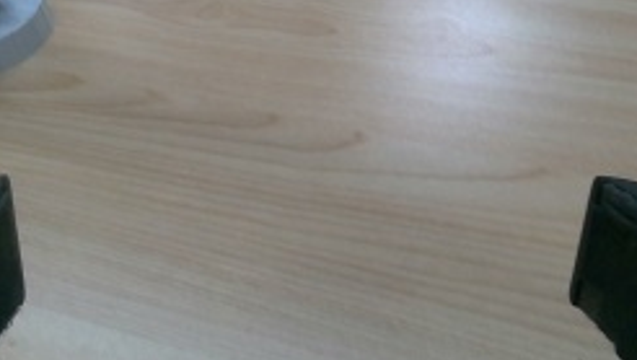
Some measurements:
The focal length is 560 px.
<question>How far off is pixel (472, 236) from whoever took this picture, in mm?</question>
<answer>around 190 millimetres</answer>
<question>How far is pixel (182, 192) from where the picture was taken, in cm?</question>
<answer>around 19.2 centimetres</answer>
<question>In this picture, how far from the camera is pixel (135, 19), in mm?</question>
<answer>around 247 millimetres</answer>
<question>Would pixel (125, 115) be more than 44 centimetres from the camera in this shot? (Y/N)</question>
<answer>N</answer>
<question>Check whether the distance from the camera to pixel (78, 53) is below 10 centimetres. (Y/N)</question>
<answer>N</answer>
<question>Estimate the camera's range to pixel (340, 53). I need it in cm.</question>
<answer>around 24.0 centimetres</answer>
